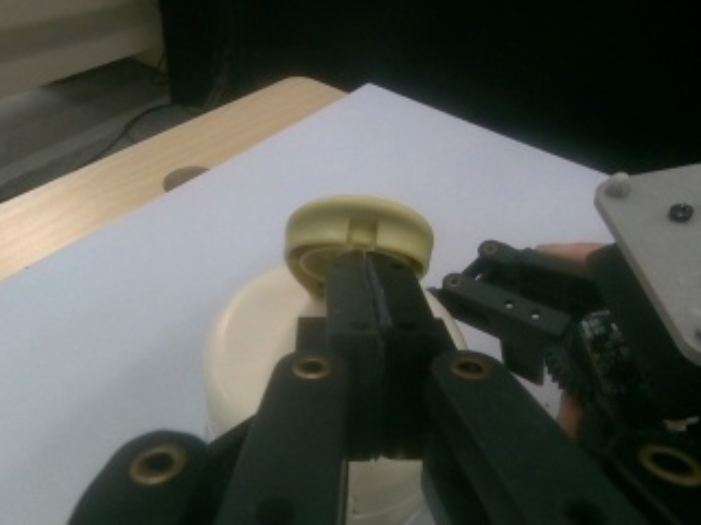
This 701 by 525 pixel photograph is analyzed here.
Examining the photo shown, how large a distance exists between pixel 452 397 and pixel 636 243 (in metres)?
0.074

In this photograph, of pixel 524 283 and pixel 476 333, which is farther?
pixel 476 333

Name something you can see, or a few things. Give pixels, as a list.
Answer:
- yellowish round flip cap [358, 232]

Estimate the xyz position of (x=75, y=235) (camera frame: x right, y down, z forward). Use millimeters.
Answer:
(-205, -20, 339)

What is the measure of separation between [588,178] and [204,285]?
35.7 cm

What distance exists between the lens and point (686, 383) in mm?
119

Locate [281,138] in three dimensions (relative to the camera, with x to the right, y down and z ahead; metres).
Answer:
(-0.064, -0.114, 0.434)

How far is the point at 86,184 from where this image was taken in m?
0.382

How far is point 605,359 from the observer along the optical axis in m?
0.150

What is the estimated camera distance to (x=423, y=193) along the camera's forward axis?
0.398 m

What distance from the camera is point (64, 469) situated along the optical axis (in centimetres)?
20.5

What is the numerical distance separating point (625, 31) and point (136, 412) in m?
0.612

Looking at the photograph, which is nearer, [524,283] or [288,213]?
[524,283]

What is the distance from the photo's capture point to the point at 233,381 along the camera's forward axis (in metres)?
0.105

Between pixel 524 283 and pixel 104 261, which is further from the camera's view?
pixel 104 261

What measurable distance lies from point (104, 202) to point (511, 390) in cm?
38.0

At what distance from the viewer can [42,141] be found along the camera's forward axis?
1516 mm

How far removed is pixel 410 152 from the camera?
44.4cm
